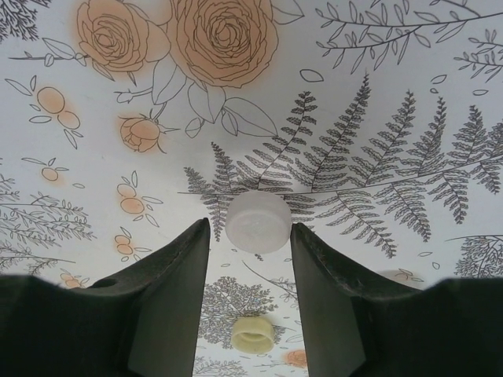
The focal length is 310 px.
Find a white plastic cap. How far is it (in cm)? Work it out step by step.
Position in the image: (259, 216)
Edges: (226, 216), (290, 229)
Size in pixels = √((290 − 226)² + (229 − 216)²) = 65 px
True size ≈ 2.9 cm
Depth = focal length × true size ÷ size in pixels = 310 × 2.9 ÷ 65 = 13.8 cm
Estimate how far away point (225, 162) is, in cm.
14.2
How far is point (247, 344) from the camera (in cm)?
22.1
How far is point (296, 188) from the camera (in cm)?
14.8
